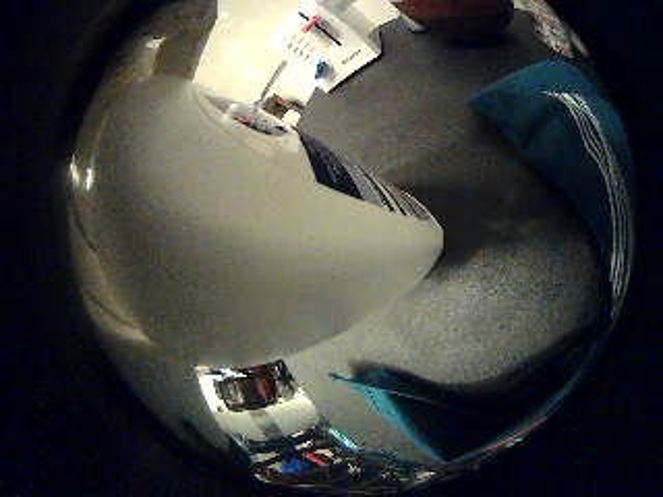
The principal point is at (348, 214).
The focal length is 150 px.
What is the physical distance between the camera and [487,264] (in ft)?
0.251

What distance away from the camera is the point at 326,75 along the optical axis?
10.35 inches

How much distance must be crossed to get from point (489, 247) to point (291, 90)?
1221 millimetres

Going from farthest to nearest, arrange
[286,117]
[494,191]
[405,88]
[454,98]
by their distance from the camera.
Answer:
[286,117]
[405,88]
[454,98]
[494,191]

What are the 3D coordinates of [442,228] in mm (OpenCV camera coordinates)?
(65, 14, 103)

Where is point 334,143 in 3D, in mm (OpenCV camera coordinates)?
(-30, -105, 236)

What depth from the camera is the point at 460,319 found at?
0.251 ft

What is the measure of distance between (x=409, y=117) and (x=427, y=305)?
17.9 cm

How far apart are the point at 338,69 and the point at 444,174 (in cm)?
31.4

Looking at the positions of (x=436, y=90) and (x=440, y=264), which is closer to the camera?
(x=440, y=264)

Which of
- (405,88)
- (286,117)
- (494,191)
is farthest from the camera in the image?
(286,117)

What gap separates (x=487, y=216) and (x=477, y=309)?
0.063 metres

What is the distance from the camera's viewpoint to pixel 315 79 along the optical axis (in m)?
0.260

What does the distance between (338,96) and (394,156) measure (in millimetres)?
239

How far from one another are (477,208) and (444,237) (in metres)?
0.031

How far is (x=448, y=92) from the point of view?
0.118 m

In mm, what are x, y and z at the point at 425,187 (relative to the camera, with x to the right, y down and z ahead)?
(60, -18, 120)

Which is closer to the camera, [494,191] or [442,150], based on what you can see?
[494,191]

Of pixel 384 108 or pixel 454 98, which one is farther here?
pixel 384 108

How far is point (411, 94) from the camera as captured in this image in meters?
0.151

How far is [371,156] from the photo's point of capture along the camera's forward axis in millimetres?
172

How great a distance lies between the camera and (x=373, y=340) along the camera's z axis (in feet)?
0.373

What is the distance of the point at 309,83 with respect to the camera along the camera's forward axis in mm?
733
